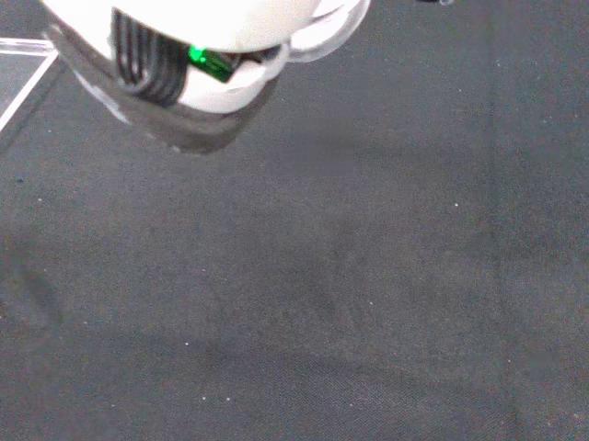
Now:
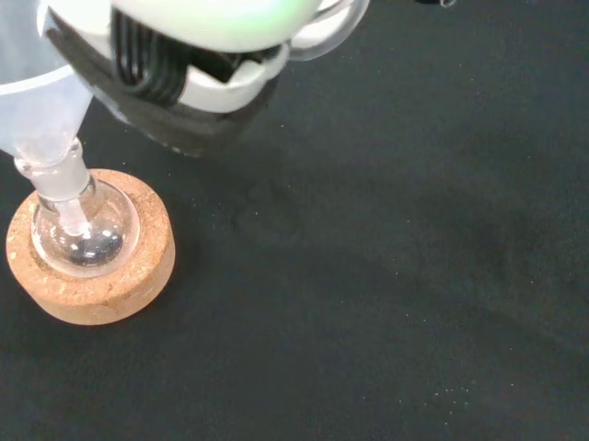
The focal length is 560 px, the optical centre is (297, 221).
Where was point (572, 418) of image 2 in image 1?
out of view
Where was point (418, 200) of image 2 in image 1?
[212, 245]
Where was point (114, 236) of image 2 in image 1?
out of view
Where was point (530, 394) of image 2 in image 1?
out of view
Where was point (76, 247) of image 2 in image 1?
out of view
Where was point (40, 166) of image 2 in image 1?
out of view
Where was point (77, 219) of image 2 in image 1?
out of view
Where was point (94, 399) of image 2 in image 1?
out of view
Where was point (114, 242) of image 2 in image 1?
out of view
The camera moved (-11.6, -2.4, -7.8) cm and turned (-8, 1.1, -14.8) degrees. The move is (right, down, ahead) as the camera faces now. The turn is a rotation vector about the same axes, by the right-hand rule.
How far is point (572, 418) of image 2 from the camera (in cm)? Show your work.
Same point in image 1: out of view, so can't triangulate
Estimated depth ≈ 28.6 cm
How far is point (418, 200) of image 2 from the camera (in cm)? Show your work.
Same point in image 1: (212, 245)
Lens distortion: small
Without the rotation = (212, 245) rotated by (8, -1.1, 14.8) degrees = (207, 143)
Parallax in x = 207 - 418 = -211 px
Pixels from centre = 207 - 297 = -90 px
Depth = (focal length * move right - pixels from centre * move ahead) / parallax = (560 * (-11.6) - (-90) * (-7.8)) / (-211) = (-6496 - 702) / (-211) = -7198 / (-211) = 34.1 cm
